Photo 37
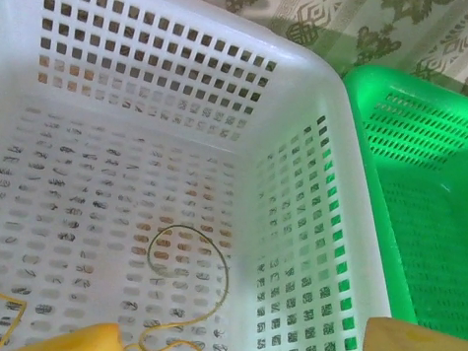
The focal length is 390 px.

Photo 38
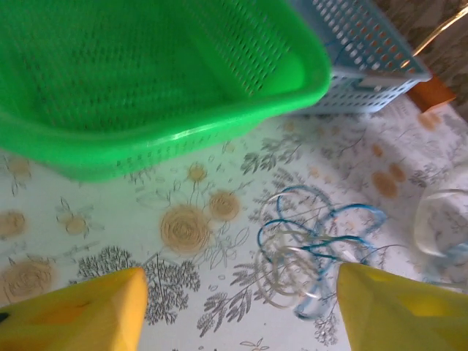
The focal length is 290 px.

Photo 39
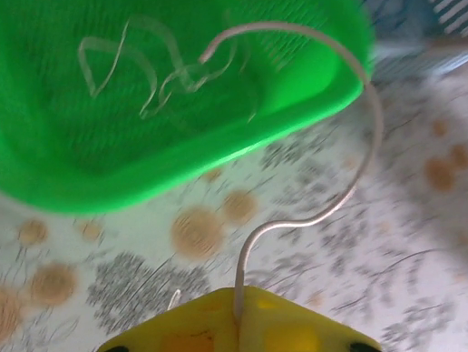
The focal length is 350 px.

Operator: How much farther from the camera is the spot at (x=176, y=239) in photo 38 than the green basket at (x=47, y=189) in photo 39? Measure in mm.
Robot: 53 mm.
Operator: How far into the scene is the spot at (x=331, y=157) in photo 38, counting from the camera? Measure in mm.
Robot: 340 mm.
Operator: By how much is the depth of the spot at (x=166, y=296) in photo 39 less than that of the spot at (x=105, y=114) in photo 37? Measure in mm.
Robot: 52 mm.
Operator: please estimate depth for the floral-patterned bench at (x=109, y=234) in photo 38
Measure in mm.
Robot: 203 mm.
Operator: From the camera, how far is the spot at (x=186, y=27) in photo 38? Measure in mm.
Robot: 344 mm.
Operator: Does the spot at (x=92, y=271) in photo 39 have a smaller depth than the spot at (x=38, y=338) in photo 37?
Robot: No.
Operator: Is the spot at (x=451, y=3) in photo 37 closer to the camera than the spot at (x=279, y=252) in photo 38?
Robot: No.
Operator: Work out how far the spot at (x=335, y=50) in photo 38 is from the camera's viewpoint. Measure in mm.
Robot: 468 mm.
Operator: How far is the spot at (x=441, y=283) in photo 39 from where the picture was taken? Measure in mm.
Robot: 327 mm.
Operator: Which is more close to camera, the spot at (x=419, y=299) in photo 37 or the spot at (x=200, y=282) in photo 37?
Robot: The spot at (x=200, y=282) in photo 37.
